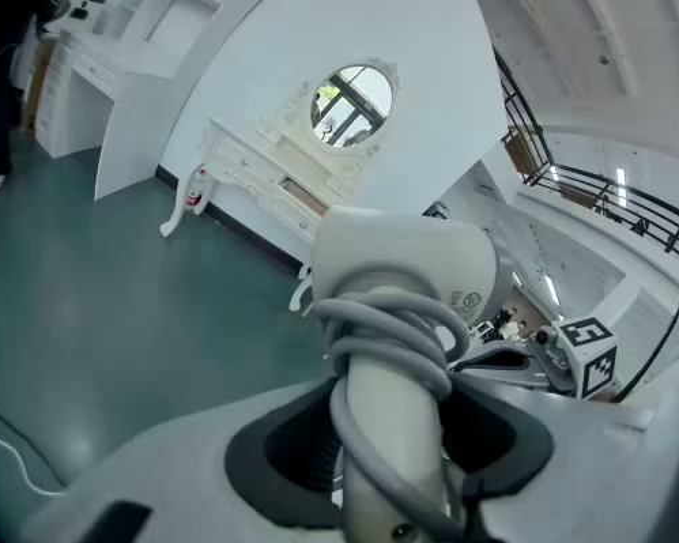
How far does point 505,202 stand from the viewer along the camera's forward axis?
2.594 metres

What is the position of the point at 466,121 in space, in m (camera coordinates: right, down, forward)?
(0.830, -1.073, 1.085)

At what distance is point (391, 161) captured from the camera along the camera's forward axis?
50.86 inches

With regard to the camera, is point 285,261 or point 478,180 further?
point 478,180

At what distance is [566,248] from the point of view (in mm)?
1932

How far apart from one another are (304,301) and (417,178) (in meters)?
1.221

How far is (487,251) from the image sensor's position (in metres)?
0.102

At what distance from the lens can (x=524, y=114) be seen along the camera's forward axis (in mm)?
1907

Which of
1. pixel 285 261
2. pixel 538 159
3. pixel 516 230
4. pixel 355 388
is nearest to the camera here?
pixel 355 388

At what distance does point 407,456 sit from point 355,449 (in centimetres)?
2.2

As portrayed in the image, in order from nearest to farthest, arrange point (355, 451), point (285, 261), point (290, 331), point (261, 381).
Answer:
point (355, 451) < point (261, 381) < point (290, 331) < point (285, 261)

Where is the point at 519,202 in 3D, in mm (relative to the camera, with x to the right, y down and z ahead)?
(2820, -1182, 2452)

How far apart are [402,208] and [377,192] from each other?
22.9 centimetres

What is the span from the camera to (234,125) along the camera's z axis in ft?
3.813

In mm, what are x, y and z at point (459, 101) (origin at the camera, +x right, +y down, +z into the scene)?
(744, -1174, 1011)

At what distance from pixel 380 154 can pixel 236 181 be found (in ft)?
2.962

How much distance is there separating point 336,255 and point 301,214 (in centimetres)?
80.9

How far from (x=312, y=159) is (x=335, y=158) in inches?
6.05

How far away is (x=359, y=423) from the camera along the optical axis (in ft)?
0.248

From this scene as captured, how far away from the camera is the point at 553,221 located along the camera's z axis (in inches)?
74.21

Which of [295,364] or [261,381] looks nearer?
[261,381]

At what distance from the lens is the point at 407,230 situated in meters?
0.108
